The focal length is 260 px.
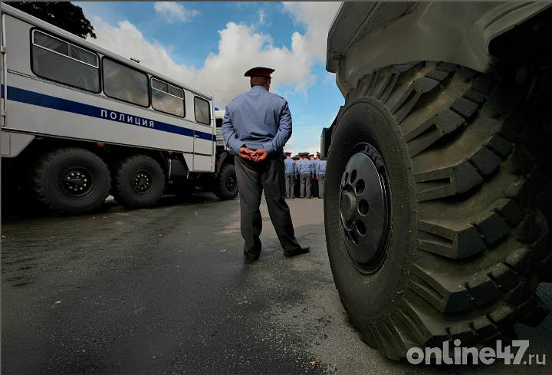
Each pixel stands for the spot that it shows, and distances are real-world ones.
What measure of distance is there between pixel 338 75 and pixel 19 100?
15.2 ft

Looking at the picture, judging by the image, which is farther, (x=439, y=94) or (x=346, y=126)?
(x=346, y=126)

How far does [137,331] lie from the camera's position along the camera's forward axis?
121 cm

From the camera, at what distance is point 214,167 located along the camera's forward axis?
7.27 m

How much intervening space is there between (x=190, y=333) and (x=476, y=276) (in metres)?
1.12

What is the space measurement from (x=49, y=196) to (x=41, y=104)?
4.63 ft

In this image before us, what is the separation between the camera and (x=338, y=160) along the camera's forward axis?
1370 mm

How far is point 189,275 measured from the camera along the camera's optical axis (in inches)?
75.3

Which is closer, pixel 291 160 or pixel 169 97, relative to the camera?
pixel 169 97

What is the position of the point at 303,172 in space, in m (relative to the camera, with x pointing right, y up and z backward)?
(1.17, 0.64, -10.99)

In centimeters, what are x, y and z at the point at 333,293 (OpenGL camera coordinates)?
(34, -64, -158)

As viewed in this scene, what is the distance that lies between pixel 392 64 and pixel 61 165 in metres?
5.04

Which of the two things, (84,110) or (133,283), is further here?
(84,110)

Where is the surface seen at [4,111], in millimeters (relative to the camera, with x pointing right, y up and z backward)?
(-3737, 1044, -3604)

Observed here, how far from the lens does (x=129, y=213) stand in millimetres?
4902

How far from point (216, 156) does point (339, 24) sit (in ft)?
23.5

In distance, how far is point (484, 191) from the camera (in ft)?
2.45

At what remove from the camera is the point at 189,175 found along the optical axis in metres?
6.77

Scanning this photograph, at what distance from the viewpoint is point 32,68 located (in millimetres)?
3910

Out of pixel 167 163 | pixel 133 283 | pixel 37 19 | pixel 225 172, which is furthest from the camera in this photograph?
pixel 225 172

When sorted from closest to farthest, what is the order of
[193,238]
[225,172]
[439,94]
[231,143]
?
[439,94], [231,143], [193,238], [225,172]

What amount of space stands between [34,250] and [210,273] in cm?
193

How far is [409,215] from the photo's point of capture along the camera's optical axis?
83 centimetres
